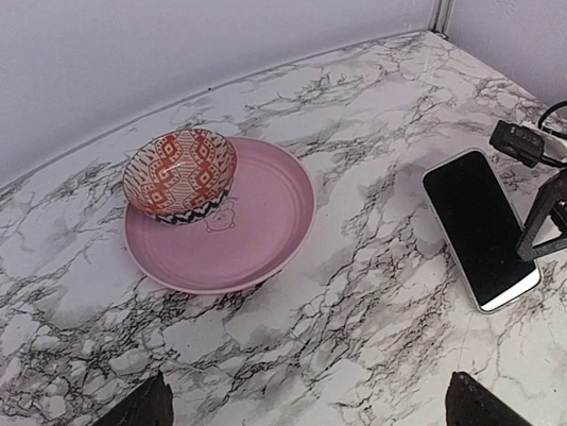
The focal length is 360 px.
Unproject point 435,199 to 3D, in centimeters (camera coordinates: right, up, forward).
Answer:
(15.2, 1.4, 33.6)

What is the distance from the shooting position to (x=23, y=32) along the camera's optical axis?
33.6 cm

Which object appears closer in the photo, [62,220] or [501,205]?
[501,205]

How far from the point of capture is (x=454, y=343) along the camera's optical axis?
0.913ft

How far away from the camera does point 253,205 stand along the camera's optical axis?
1.238 ft

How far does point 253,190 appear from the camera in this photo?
38.9cm

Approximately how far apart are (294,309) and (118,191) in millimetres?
258

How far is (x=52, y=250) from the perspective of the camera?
36.0cm

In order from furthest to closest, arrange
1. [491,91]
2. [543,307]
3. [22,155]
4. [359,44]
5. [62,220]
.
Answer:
[359,44], [491,91], [22,155], [62,220], [543,307]

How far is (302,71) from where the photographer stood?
21.62 inches

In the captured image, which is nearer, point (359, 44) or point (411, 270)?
point (411, 270)

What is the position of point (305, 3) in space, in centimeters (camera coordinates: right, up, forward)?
(3.2, 34.7, 52.6)

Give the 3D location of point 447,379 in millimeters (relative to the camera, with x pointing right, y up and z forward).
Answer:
(137, -142, 259)

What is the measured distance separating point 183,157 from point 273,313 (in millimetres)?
200

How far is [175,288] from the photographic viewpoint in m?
0.295

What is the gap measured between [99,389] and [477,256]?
37.1 cm

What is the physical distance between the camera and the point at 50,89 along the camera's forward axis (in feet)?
1.341

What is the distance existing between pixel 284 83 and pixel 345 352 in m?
0.405

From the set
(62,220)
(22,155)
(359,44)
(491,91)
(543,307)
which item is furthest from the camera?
(359,44)

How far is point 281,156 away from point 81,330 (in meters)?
0.281

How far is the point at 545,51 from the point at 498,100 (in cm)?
19.1

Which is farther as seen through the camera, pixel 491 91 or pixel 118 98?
pixel 491 91

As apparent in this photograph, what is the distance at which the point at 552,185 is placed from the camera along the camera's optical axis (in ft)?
0.848
